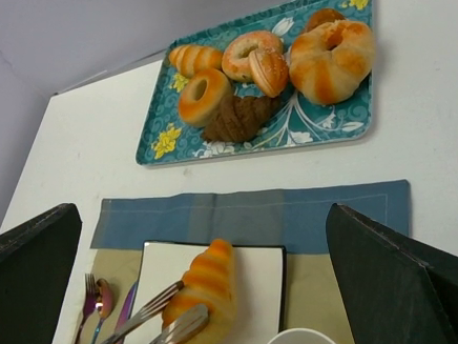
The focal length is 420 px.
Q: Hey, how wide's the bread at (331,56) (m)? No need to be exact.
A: 0.10m
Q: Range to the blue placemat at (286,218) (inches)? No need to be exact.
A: 19in
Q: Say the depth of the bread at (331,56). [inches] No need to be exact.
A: 19in
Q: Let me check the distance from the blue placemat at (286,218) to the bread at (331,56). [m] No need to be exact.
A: 0.20m
